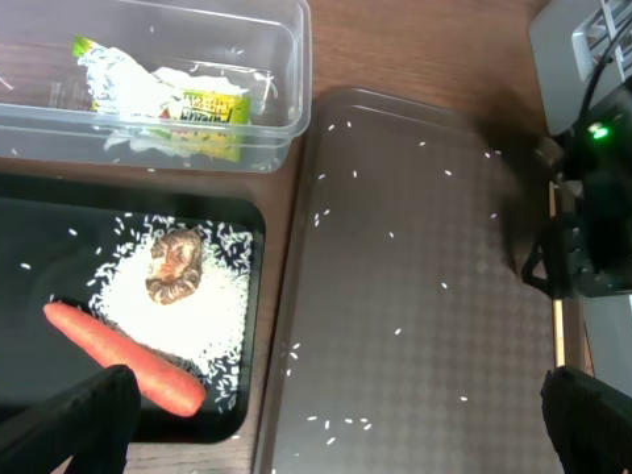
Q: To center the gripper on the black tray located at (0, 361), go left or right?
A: left
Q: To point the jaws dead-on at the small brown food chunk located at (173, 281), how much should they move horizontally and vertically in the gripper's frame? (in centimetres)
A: 13.4 centimetres left, then 10.6 centimetres down
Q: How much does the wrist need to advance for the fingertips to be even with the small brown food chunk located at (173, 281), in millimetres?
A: 215 millimetres
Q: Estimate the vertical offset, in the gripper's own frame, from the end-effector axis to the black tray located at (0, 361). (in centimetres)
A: 14.9 centimetres down
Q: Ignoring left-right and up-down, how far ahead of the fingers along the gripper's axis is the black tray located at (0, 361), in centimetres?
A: 17.1 centimetres
